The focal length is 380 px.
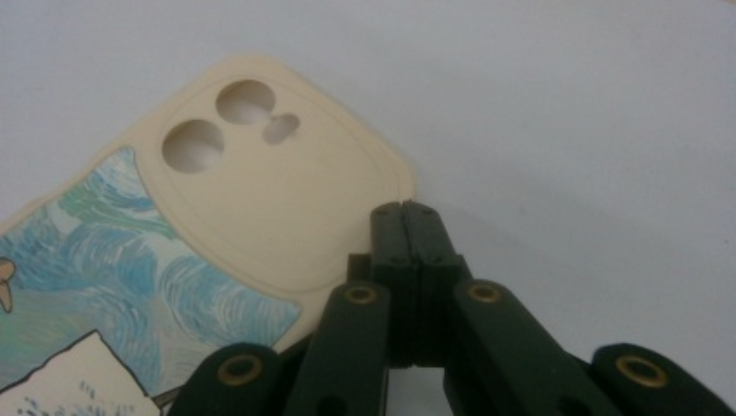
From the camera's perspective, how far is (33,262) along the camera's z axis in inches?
4.36

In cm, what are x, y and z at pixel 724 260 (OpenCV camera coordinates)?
(12.0, 1.8, 12.6)

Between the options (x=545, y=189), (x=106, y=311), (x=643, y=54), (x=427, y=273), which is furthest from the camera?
(x=643, y=54)

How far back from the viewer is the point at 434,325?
0.076m

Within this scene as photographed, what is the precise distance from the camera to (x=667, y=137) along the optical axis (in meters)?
0.141

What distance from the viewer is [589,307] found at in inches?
4.64

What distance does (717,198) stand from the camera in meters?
0.134

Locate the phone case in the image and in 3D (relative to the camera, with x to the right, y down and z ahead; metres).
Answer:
[262,198], at (-0.026, -0.002, 0.095)

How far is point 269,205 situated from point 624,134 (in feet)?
0.434

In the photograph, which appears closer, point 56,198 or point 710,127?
point 56,198

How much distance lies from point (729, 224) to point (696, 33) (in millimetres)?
86

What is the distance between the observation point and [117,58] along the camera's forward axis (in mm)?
138

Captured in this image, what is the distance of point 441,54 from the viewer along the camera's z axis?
14.9 centimetres

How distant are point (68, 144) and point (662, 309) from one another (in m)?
0.201

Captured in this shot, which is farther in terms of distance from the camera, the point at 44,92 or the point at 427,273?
the point at 44,92

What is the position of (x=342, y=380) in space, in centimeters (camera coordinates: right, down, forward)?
(-0.3, 2.3, 5.0)

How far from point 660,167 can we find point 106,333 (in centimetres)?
18.8

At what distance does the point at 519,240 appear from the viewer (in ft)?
0.407
